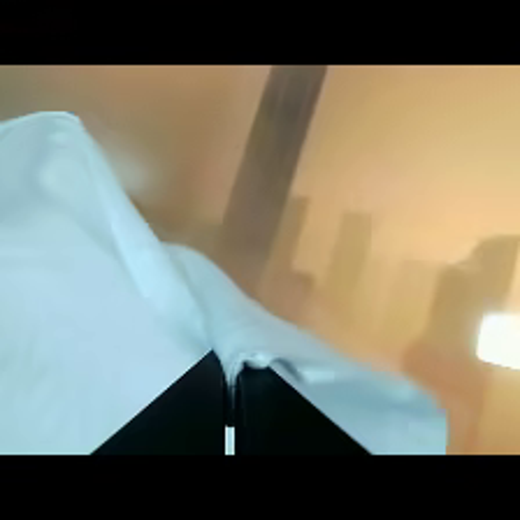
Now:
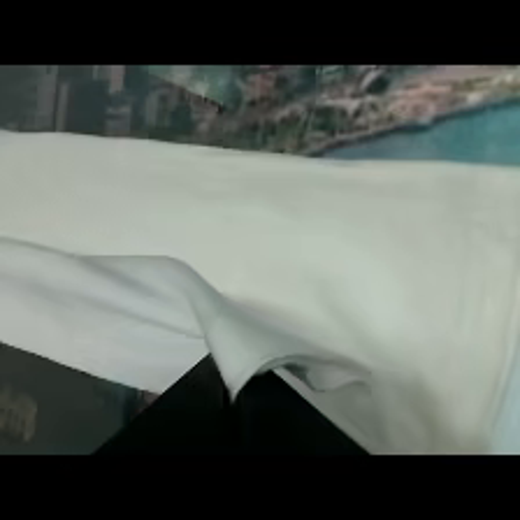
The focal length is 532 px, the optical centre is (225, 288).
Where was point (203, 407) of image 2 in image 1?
on the gripper
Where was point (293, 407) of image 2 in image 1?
on the gripper
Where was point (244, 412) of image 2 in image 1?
on the gripper
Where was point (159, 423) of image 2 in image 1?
on the gripper
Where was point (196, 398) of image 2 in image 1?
on the gripper
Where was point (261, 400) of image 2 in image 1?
on the gripper
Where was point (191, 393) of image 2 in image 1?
on the gripper
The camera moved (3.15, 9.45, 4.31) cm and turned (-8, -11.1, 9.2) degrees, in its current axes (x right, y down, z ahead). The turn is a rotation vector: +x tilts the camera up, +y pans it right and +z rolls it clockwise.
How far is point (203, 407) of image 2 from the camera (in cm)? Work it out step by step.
Same point in image 1: it moves with the camera, so can't triangulate
Depth by eye: about 14.1 cm
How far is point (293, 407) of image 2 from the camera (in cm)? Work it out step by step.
Same point in image 1: it moves with the camera, so can't triangulate
Depth by eye: about 14.3 cm
